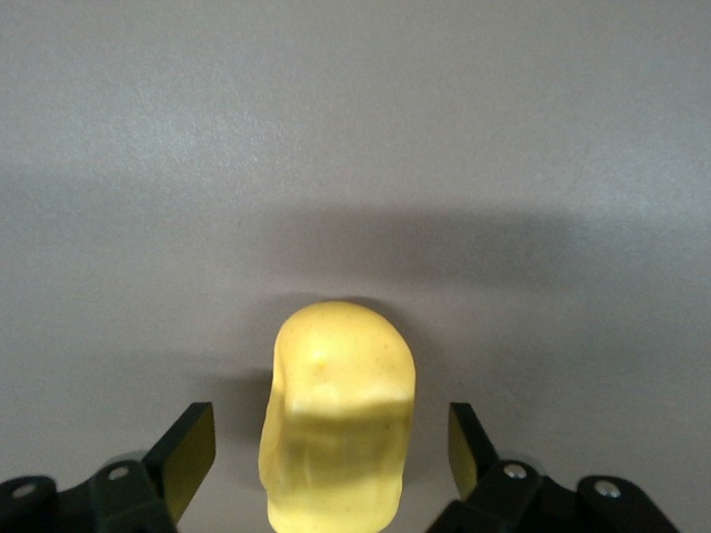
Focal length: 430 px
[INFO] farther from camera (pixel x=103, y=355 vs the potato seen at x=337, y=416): Pixel x=103, y=355
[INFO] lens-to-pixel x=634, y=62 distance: 6.2 inches
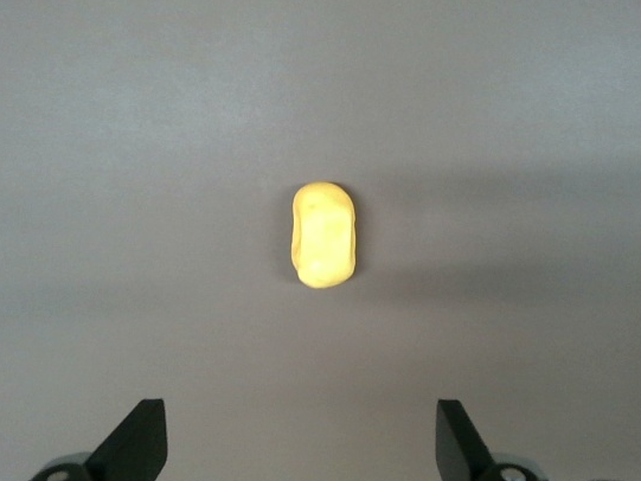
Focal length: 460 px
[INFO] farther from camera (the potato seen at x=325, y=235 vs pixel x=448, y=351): Pixel x=448, y=351
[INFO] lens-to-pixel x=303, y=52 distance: 15.6 inches
